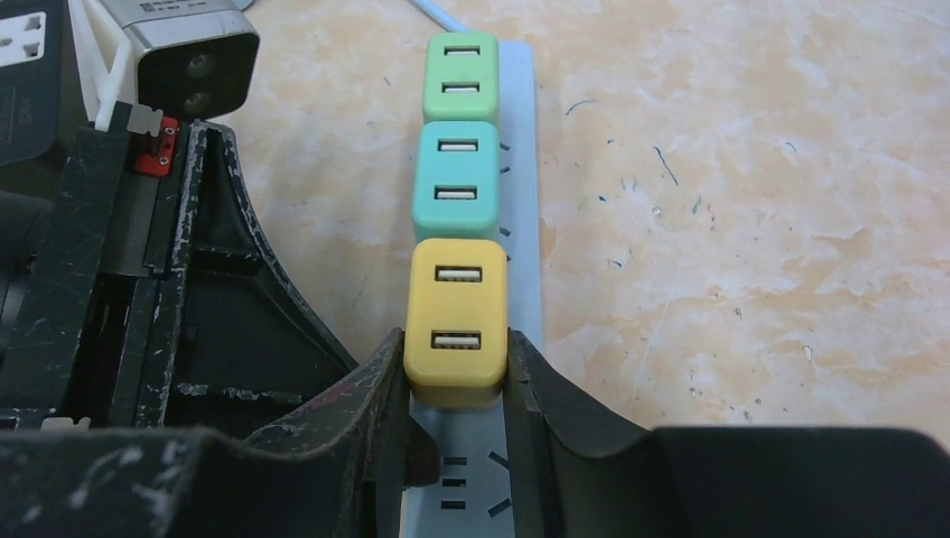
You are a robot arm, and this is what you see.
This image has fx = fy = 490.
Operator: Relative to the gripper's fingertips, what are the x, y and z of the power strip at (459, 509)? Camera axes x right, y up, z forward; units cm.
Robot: -0.1, -5.1, -0.3
